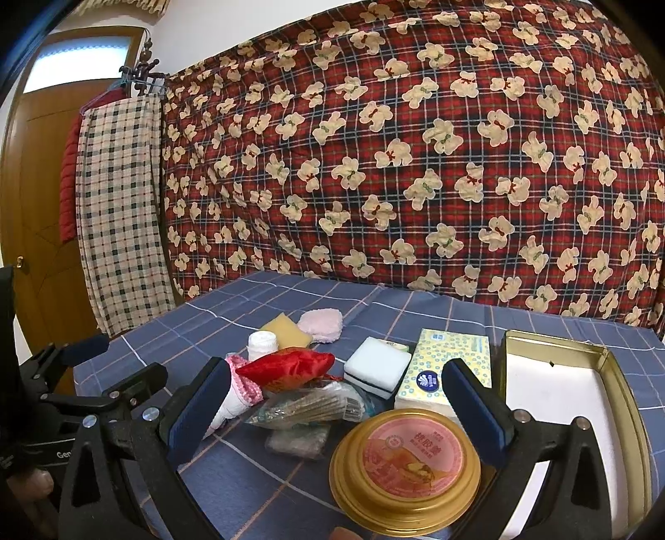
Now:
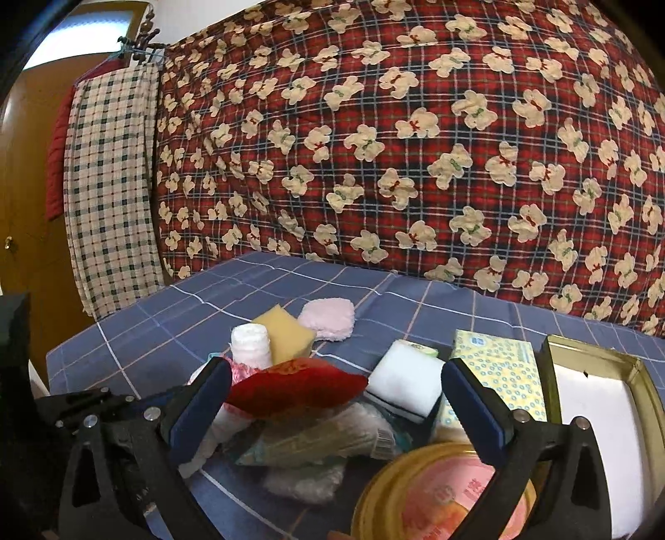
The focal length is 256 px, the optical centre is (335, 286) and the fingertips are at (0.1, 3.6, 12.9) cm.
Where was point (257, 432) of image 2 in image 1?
[262, 403]
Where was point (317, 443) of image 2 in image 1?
[303, 410]
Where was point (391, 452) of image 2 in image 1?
[358, 414]
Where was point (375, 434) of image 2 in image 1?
[345, 402]
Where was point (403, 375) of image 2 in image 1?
[372, 361]
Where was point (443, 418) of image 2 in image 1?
[400, 391]
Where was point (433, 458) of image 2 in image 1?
[388, 416]
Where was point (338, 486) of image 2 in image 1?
[323, 443]
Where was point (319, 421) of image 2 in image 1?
[306, 393]
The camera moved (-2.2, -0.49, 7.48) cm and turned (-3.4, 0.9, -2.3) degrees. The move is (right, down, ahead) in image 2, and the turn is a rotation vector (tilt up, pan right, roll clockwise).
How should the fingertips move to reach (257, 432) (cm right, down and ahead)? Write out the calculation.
Match in image 1: (262, 403)
Lens distortion: too large to triangulate
Depth by eye ≈ 14.1 cm
Right of the camera ≈ -5.1 cm
Down from the camera ≈ 9.5 cm
From the fingertips = (right, down, depth) - fingertips = (-5.1, 9.5, 14.1) - (0.1, 3.6, 12.9) = (-5.2, 5.9, 1.2) cm
Between the fingers? no
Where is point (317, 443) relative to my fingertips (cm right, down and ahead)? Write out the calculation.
Match in image 1: (303, 410)
Lens distortion: too large to triangulate
Depth by eye ≈ 13.7 cm
Right of the camera ≈ -1.1 cm
Down from the camera ≈ 9.8 cm
From the fingertips = (right, down, depth) - fingertips = (-1.1, 9.8, 13.7) - (0.1, 3.6, 12.9) = (-1.2, 6.2, 0.8) cm
Between the fingers? no
